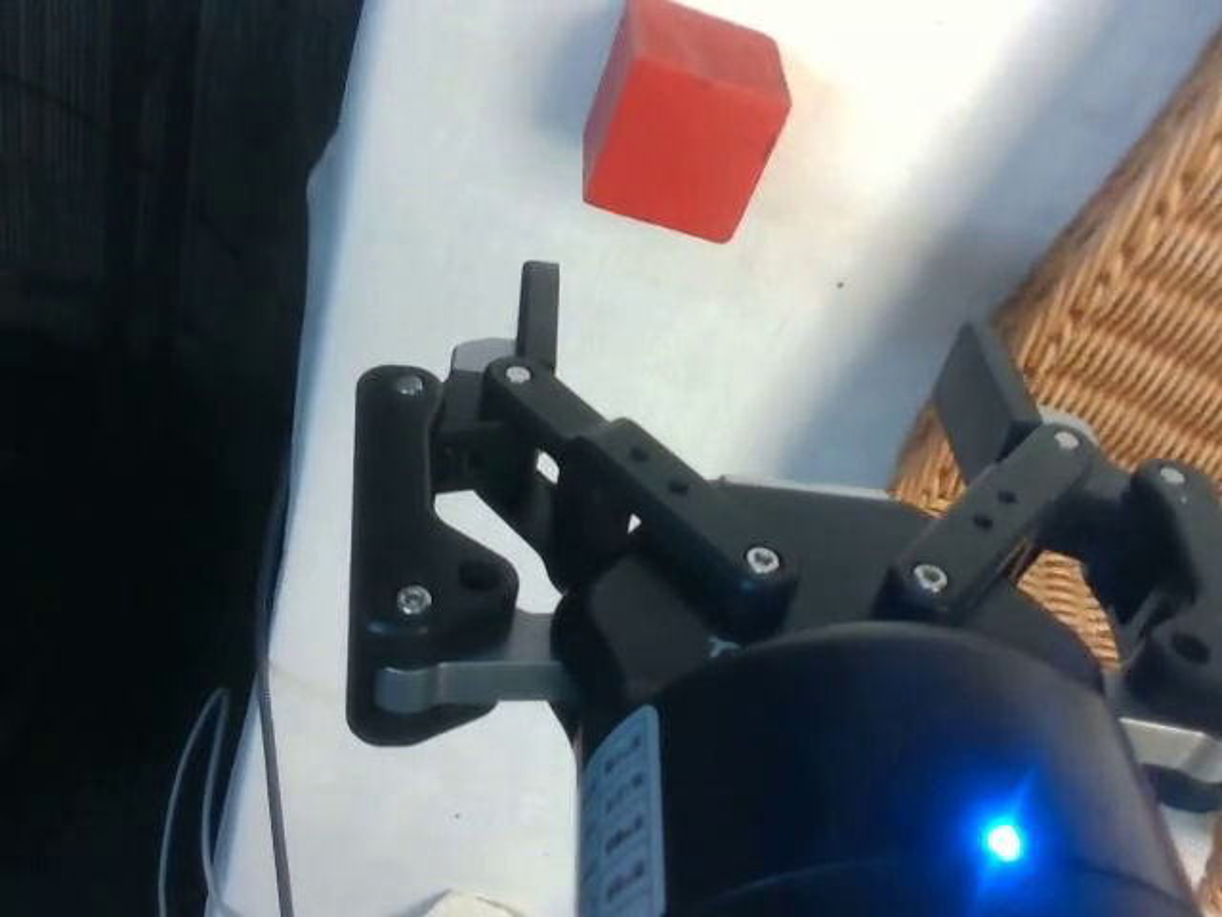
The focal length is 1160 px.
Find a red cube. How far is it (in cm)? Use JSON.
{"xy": [690, 109], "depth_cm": 33.5}
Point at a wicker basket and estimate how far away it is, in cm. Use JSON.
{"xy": [1114, 323], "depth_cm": 43.3}
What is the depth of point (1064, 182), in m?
0.405
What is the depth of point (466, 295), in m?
0.440
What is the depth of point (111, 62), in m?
1.107
